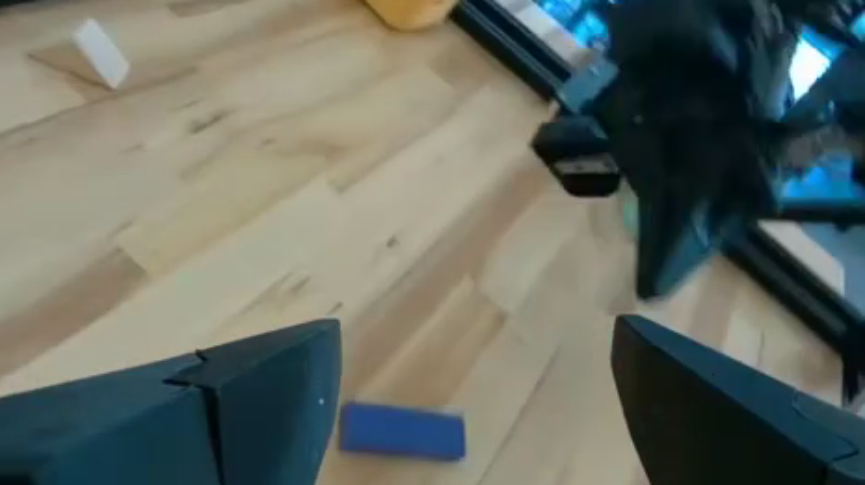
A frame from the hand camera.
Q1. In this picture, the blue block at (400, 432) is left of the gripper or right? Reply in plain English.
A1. Left!

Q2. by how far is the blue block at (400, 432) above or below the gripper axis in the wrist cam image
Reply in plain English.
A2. 167 mm down relative to the gripper axis.

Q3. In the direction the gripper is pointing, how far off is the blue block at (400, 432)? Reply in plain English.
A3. 192 mm.

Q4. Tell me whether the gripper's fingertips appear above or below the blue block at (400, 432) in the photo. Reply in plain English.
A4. The gripper's fingertips appear above the blue block at (400, 432) in the photo.

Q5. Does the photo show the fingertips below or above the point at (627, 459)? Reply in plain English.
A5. In the photo, the fingertips are above the point at (627, 459).

